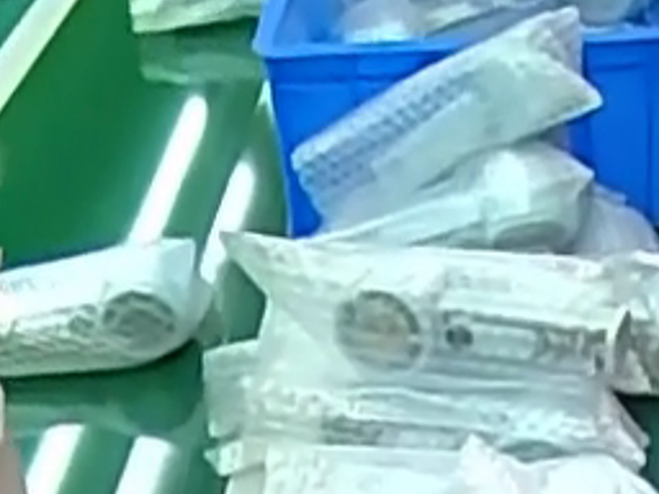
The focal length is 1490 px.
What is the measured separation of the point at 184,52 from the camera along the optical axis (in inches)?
57.82

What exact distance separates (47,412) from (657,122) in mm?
456

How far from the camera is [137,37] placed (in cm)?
144.7

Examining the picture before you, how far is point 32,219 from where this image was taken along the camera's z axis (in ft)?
5.403

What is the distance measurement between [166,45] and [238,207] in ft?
1.362

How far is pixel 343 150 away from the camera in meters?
0.988

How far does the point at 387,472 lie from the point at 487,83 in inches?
11.81

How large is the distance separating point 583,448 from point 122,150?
3.089ft

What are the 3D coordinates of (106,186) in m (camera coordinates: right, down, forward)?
(-0.235, -0.065, 1.618)

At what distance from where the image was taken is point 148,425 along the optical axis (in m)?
1.054

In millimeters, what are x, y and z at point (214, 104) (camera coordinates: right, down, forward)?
(-116, -146, 1539)

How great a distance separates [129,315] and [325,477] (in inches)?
11.85

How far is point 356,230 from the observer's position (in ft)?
3.265

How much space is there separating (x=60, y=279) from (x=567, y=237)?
0.343 metres

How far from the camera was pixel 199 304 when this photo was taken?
1025mm

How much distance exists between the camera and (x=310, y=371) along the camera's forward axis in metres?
0.809

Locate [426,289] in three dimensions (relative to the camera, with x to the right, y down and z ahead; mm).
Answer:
(51, 22, 784)

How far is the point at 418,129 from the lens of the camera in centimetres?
96.9
